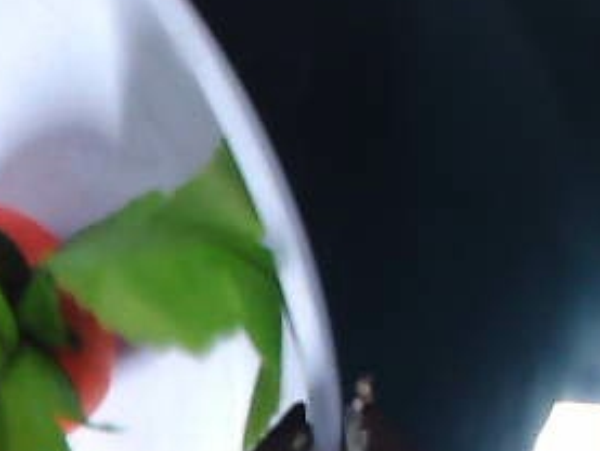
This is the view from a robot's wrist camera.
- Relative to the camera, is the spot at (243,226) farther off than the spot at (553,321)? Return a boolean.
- False
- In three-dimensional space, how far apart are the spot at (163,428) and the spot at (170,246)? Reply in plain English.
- The distance is about 0.041 m.
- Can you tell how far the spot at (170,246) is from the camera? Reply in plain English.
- Approximately 0.144 m.
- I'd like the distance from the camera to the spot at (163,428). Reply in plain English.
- I'd say 0.169 m.
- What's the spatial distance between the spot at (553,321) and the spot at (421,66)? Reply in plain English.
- About 0.051 m.
